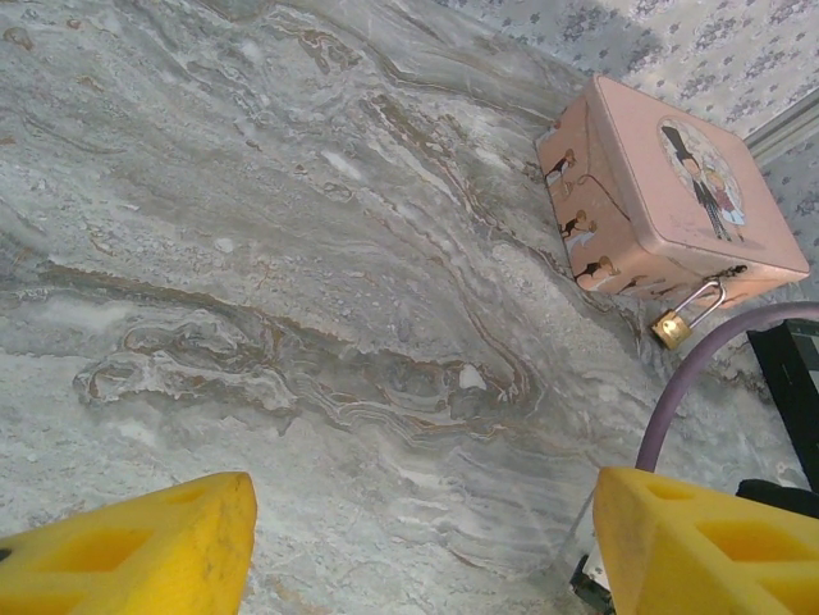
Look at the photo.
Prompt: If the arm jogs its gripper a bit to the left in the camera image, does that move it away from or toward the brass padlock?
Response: Away from.

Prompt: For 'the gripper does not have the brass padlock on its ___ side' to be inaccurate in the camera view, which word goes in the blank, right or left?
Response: Right.

